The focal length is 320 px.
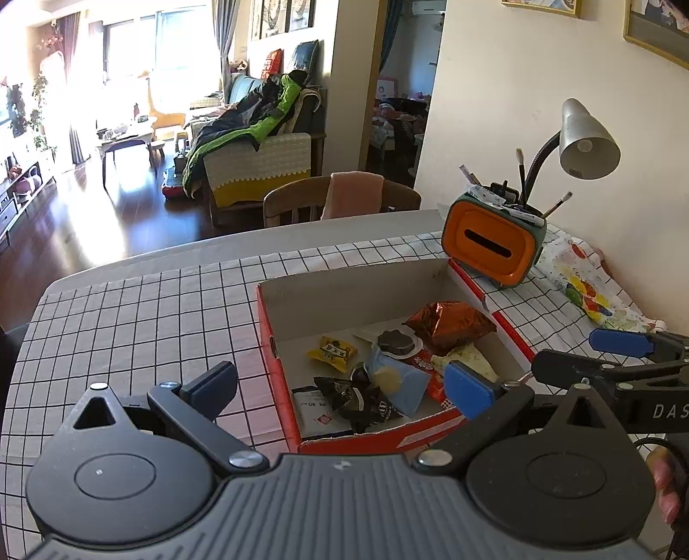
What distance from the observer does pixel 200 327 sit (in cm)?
44.8

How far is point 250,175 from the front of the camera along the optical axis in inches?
72.88

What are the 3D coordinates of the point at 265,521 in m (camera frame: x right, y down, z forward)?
(-0.013, 0.039, 0.043)

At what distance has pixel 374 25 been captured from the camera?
1.61 m

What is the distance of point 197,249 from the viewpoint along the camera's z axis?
0.59 meters

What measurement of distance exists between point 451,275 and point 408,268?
0.07 m

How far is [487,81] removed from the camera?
852 millimetres

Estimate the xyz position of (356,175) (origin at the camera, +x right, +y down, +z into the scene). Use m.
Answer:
(0.041, -0.309, 0.853)

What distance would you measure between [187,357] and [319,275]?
0.22 m

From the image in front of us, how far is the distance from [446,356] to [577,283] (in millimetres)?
484

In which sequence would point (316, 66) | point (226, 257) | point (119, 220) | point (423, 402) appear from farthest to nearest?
1. point (119, 220)
2. point (316, 66)
3. point (226, 257)
4. point (423, 402)

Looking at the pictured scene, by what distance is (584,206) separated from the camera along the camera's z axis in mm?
703

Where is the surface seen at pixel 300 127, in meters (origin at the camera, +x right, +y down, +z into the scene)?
(-0.267, -1.055, 1.930)

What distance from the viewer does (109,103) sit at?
290.1 centimetres

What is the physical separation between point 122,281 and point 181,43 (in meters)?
4.44

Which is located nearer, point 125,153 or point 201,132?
point 201,132

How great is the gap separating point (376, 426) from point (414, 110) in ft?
12.41

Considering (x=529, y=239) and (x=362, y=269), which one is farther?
(x=529, y=239)

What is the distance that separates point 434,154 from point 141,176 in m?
3.14

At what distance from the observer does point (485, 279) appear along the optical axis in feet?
1.98

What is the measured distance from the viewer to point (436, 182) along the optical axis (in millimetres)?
1240

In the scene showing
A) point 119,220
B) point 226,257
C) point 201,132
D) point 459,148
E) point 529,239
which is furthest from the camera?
point 119,220

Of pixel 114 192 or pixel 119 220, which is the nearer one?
pixel 119 220
